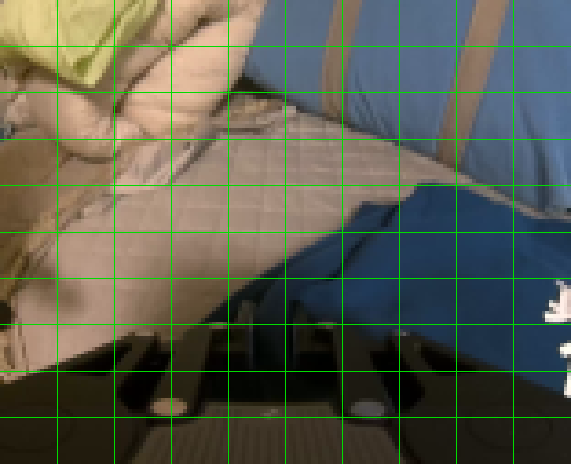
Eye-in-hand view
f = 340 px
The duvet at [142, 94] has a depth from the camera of forty-six centimetres.
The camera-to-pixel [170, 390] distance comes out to six centimetres.
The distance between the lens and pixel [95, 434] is four centimetres.
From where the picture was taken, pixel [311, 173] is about forty-three centimetres away.
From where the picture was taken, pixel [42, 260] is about thirty centimetres away.
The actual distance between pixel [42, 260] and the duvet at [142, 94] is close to thirty centimetres.
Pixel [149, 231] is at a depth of thirty-four centimetres.
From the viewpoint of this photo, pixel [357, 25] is forty-two centimetres away.
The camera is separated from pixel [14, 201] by forty-one centimetres.
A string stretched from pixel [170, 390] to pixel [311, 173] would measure thirty-nine centimetres.
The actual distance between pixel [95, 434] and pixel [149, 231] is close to thirty-two centimetres.
